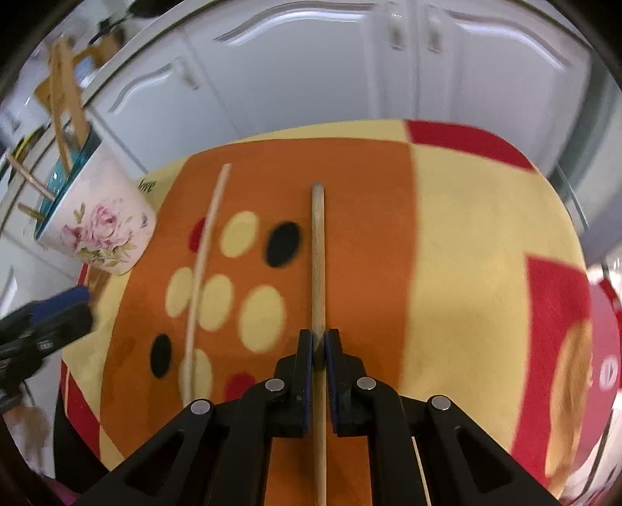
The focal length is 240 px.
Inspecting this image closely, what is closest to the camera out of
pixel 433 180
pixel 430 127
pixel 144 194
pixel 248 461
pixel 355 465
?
pixel 248 461

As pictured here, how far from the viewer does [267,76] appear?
0.371m

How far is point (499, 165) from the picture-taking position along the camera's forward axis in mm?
146

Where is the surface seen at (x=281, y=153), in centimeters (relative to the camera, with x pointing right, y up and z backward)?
(-3.1, 11.7, -20.6)

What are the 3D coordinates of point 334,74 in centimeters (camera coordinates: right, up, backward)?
(4.1, 40.6, -35.4)

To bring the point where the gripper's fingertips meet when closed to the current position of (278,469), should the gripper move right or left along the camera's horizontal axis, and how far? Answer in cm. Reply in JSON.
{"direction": "left", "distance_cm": 2.2}

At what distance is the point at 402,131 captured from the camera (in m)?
0.185

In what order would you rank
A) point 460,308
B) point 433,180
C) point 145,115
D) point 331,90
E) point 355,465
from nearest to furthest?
point 355,465 → point 460,308 → point 433,180 → point 331,90 → point 145,115

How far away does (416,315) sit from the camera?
12.3 centimetres

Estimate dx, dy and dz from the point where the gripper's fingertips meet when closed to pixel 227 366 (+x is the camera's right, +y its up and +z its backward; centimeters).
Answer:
(-5.5, -2.0, -0.7)

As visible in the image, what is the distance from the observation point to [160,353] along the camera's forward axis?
151 mm

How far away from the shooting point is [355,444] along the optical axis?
0.103m

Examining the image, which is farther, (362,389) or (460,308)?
(460,308)

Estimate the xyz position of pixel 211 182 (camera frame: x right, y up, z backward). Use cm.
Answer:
(-10.4, 9.6, -21.6)

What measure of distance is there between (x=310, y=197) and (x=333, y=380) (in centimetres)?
13.3

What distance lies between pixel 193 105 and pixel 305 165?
51.3 centimetres

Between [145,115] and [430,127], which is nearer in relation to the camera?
[430,127]

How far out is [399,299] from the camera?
0.424 feet

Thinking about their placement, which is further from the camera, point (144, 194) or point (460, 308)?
point (144, 194)

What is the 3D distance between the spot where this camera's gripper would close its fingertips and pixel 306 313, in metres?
0.018

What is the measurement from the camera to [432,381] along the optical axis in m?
0.107

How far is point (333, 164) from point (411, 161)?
6.5cm

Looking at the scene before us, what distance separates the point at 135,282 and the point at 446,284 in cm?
26.2

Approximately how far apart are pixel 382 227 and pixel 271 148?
0.146 m

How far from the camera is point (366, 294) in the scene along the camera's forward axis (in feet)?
0.444

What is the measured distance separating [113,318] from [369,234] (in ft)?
0.834

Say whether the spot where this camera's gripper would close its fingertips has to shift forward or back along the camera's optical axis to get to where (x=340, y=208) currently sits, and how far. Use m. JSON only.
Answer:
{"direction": "forward", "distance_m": 0.035}
